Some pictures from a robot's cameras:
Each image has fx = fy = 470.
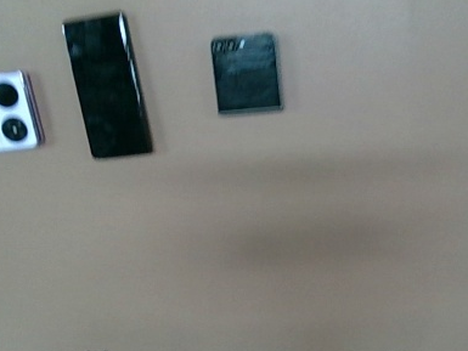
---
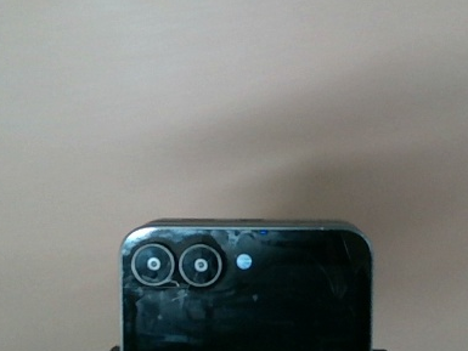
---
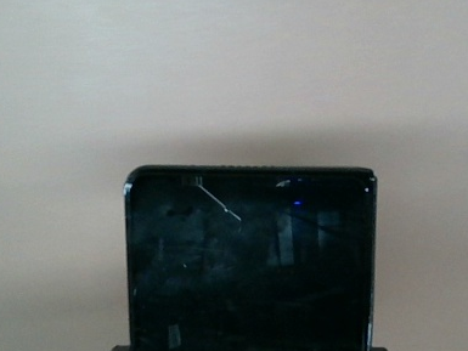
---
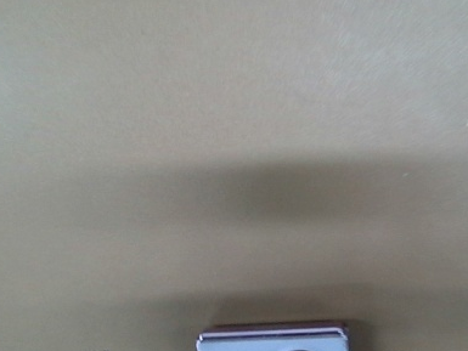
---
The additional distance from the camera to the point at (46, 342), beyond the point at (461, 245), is 64 millimetres.
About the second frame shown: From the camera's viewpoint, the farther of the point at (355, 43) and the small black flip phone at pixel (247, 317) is the point at (355, 43).
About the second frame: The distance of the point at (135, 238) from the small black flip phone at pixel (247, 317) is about 38 millimetres.
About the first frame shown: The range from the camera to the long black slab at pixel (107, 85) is 542 millimetres.
